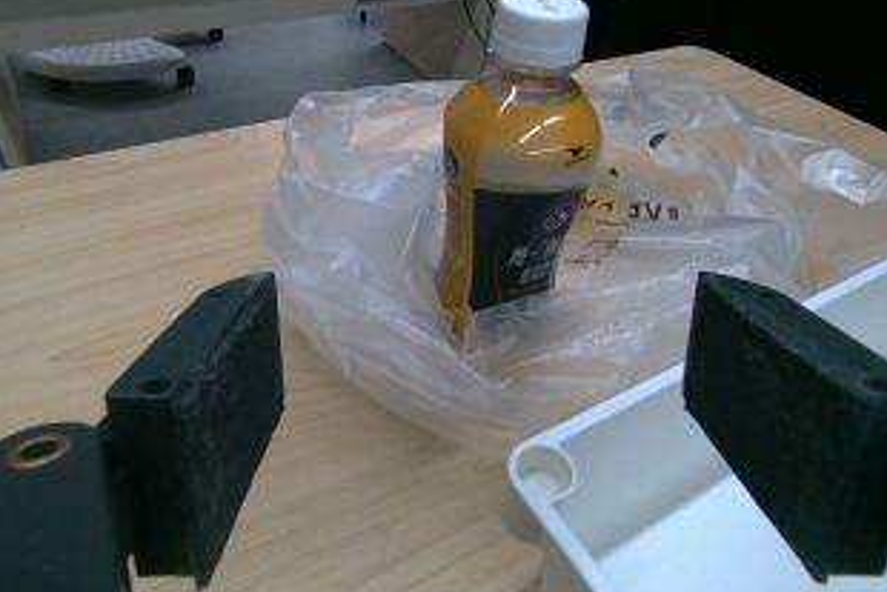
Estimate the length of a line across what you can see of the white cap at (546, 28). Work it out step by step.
Physical size: about 2.8 cm
Endpoints: (496, 21), (584, 35)
Size in the image = sqrt((584 - 496)^2 + (35 - 21)^2) = 89 px
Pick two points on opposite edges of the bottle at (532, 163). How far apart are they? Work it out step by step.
Physical size: about 5.3 cm
Endpoints: (446, 161), (597, 166)
Size in the image = sqrt((597 - 446)^2 + (166 - 161)^2) = 151 px
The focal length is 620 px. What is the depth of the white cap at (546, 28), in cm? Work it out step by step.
Distance from the camera = focal length * physical size / size in the image = 620 * 2.8 / 89 = 19.5 cm
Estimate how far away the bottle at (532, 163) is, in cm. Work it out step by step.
Distance from the camera = focal length * physical size / size in the image = 620 * 5.3 / 151 = 21.8 cm
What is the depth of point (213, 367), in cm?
7.4
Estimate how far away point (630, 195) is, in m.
0.37
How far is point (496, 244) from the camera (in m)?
0.23
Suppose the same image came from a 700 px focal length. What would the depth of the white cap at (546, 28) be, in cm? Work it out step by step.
Distance from the camera = focal length * physical size / size in the image = 700 * 2.8 / 89 = 22.0 cm
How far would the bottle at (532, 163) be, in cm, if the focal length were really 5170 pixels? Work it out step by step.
Distance from the camera = focal length * physical size / size in the image = 5170 * 5.3 / 151 = 181.5 cm
